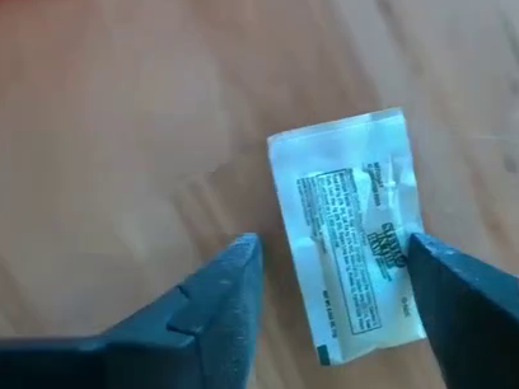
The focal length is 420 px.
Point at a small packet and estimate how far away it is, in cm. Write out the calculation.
Location: (340, 159)
Opposite edges: (333, 122), (383, 347)
Span in the image = √((383 − 333)² + (347 − 122)²) = 230 px
Real span ≈ 5.7 cm
Distance = focal length × real span ÷ span in the image = 420 × 5.7 ÷ 230 = 10.4 cm
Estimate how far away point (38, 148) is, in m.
0.098
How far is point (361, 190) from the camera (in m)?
0.096
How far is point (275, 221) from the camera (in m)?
0.101
